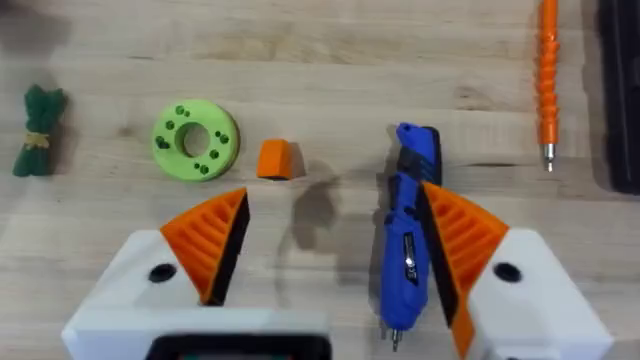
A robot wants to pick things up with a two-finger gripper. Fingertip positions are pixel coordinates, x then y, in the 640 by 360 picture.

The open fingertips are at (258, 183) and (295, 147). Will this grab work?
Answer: Yes

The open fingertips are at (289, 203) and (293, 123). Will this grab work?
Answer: No

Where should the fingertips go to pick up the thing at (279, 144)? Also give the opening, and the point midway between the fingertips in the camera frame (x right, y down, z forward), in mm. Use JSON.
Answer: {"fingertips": [[251, 158], [297, 157]], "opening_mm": 44, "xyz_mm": [-47, -16, 344]}

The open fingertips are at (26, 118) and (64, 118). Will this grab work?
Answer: Yes

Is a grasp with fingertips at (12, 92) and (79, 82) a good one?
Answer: No

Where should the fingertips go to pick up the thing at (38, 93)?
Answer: [[12, 133], [67, 136]]

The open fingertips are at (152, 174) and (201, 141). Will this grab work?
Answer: Yes

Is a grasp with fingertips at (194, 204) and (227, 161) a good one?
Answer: No

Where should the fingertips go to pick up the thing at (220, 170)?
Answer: [[200, 138], [216, 95]]

